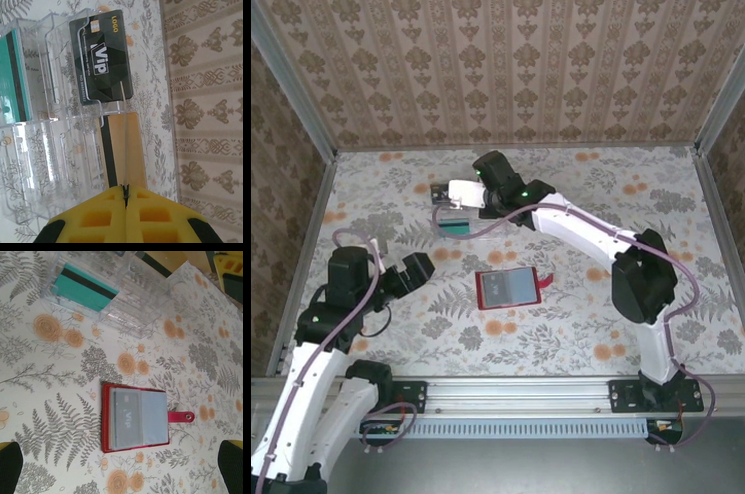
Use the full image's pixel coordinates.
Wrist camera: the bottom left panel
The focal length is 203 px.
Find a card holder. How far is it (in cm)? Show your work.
Pixel: (154, 413)
Edge pixels: (147, 447), (148, 388)
Size in pixels = √((148 − 147)² + (447 − 388)²) = 59 px
Physical size ≈ 10.2 cm
Distance = focal length × physical size / size in pixels = 203 × 10.2 / 59 = 35.1 cm
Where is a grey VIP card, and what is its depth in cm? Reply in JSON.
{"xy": [124, 417], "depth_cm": 32.5}
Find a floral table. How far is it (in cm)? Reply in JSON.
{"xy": [26, 381], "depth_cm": 25.2}
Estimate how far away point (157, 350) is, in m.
0.427
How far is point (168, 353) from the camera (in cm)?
44.9
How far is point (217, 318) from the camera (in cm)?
65.0
